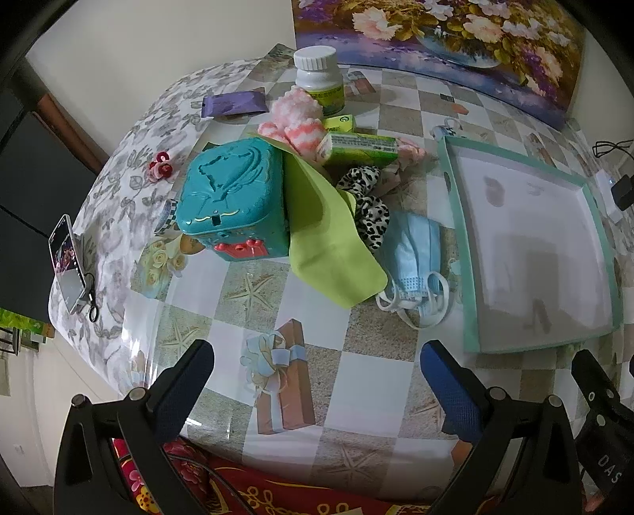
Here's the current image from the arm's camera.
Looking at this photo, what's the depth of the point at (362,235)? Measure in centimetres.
Looks like 17.6 centimetres.
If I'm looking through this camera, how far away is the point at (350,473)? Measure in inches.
6.0 inches.
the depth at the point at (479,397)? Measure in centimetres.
Roughly 6.1 centimetres from the viewpoint.
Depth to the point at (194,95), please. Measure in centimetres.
It's roughly 37.5 centimetres from the lens.
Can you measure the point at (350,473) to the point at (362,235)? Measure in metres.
~0.198 metres
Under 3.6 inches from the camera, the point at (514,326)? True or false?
False.
